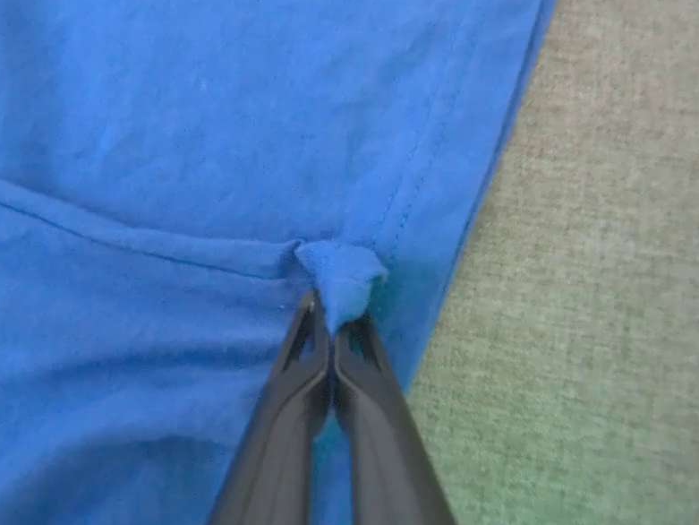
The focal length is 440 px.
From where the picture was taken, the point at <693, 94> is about 11 cm away.
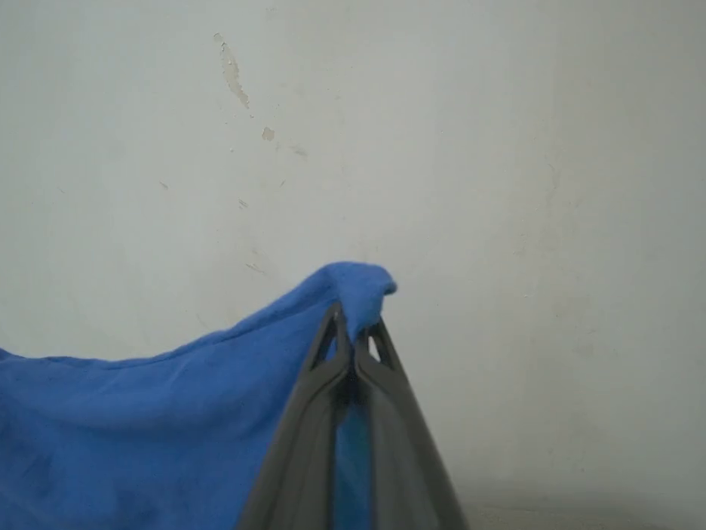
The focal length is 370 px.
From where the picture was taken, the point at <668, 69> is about 35 cm away.
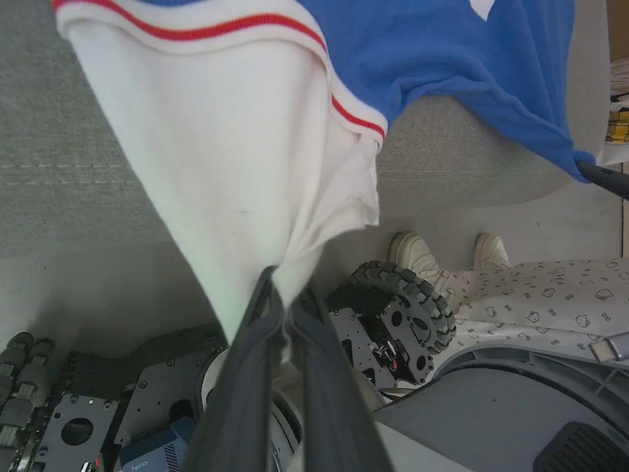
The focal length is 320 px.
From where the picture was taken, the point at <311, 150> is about 13 cm away.
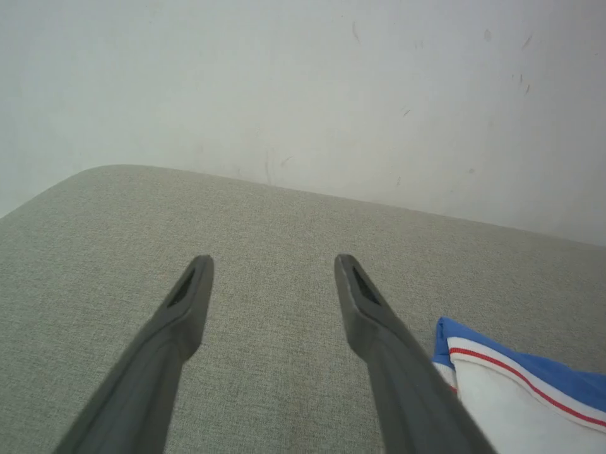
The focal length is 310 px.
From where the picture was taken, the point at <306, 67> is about 53 cm away.
